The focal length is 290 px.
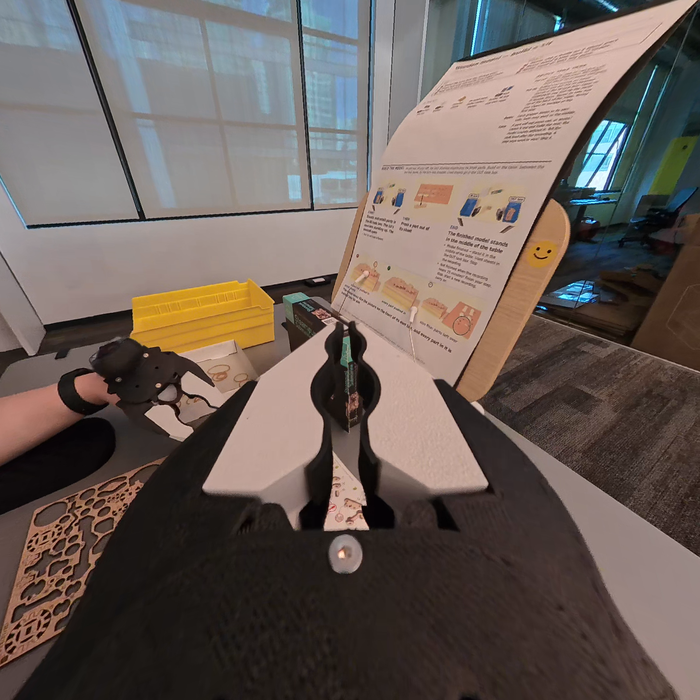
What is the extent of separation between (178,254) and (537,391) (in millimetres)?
2949

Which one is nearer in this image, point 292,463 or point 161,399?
point 292,463

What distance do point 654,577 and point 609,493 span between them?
1.150m

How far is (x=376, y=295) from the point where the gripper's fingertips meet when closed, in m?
0.313

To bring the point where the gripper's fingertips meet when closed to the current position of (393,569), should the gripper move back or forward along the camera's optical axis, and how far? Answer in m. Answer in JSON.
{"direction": "back", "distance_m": 0.105}

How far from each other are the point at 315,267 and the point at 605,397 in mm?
2778

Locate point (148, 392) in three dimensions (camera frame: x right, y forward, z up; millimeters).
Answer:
(-253, 368, -54)

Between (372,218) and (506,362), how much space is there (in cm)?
180.0

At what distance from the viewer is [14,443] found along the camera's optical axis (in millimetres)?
388

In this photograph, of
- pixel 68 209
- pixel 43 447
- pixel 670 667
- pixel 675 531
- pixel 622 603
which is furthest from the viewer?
pixel 68 209

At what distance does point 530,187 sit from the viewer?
28.1 cm

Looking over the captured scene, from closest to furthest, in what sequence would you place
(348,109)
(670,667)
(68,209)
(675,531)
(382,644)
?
(382,644)
(670,667)
(675,531)
(68,209)
(348,109)

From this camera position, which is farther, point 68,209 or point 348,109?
point 348,109

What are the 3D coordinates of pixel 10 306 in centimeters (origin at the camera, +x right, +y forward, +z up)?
(-230.6, 199.2, 29.3)

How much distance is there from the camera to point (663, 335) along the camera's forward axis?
1952 millimetres

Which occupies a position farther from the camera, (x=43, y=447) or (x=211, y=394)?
(x=43, y=447)

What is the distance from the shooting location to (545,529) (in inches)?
2.25

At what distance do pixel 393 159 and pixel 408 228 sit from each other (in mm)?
125

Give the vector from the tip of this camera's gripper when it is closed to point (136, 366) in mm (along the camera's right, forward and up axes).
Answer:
(-267, 217, -35)

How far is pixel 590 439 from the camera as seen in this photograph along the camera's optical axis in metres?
1.385

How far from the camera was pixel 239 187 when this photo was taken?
2692 mm

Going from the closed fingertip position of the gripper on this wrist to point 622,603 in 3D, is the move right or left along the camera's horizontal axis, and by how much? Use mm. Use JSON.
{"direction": "right", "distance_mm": 267}

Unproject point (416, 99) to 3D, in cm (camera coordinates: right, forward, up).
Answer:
(61.9, 273.4, 233.0)

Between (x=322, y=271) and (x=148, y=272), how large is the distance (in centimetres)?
168.3

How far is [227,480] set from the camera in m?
0.066

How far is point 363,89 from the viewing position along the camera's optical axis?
9.547 feet

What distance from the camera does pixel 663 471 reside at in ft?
4.050
